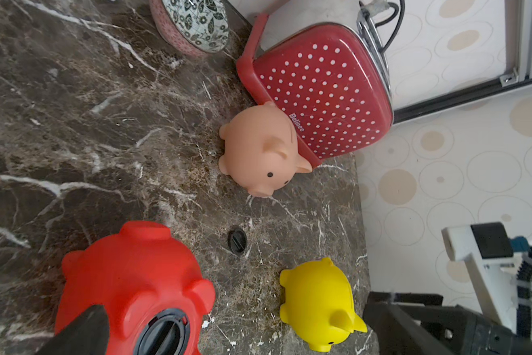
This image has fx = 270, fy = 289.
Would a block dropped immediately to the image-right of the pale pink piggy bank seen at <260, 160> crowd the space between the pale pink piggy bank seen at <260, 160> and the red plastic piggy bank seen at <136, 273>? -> No.
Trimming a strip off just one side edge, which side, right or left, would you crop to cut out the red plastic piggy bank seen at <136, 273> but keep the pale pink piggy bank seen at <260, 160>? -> Left.
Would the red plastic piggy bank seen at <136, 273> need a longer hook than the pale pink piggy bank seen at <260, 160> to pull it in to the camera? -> No.
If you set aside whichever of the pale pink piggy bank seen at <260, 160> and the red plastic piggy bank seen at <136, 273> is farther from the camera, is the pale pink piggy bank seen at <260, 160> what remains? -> No.
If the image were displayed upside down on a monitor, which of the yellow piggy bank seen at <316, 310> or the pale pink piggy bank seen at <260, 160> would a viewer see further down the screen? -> The pale pink piggy bank.
